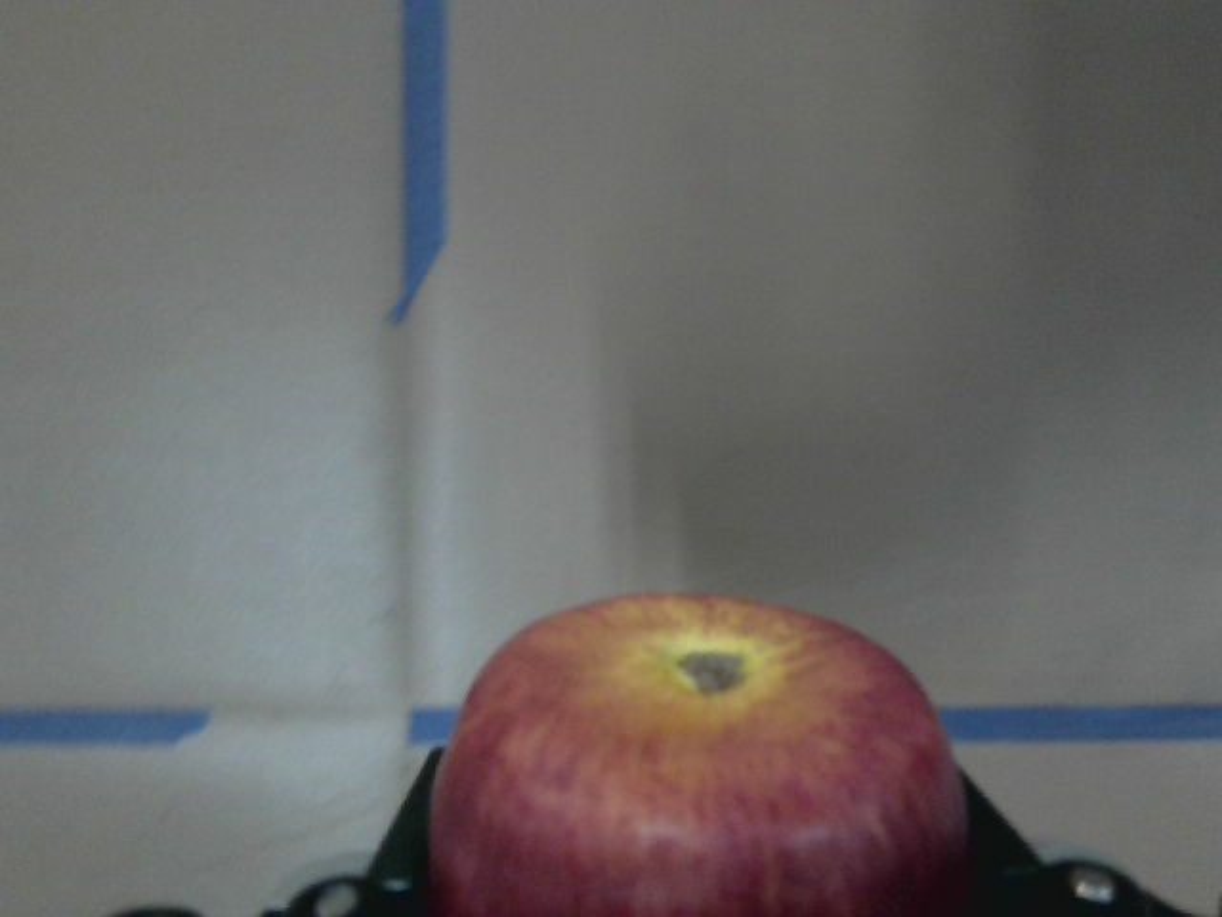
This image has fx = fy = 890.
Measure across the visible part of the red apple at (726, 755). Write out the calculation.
Actual size ≈ 6.6 cm
Endpoints: (443, 755), (951, 755)
Size in the image = 951 − 443 = 508 px
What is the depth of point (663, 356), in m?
0.207
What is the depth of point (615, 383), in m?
0.208
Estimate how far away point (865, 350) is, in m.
0.206
